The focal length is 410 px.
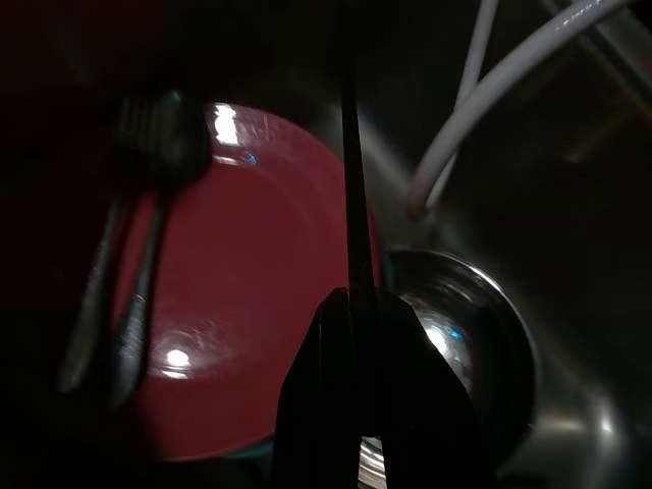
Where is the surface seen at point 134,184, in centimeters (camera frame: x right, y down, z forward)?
(-11.2, -3.2, 23.9)

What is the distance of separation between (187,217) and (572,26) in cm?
20.7

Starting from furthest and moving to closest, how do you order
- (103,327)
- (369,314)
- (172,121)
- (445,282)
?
(445,282), (172,121), (103,327), (369,314)

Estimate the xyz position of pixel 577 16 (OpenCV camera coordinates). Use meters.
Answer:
(0.081, -0.072, 0.131)

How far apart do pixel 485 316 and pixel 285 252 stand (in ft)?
0.550

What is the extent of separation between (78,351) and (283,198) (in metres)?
0.140

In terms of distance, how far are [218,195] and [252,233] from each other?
0.110ft

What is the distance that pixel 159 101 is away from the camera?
252 mm

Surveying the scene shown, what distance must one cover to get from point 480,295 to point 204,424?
219 millimetres

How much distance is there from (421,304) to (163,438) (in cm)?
19.8

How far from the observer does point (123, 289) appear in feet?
0.707

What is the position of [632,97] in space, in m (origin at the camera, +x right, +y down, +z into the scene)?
(0.194, -0.089, 0.256)

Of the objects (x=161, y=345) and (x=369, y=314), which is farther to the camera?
(x=161, y=345)

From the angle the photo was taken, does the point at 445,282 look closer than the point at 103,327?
No

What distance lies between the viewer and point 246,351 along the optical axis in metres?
0.219

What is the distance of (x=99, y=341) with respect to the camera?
201 millimetres

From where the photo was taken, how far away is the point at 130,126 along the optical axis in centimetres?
24.0

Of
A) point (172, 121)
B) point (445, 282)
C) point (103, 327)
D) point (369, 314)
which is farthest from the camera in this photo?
point (445, 282)

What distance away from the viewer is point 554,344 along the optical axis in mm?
360

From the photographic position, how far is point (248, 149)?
0.890 ft

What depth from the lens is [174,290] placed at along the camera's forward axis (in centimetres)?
22.5

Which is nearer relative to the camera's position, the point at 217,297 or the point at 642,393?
the point at 217,297

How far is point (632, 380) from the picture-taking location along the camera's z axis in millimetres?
336
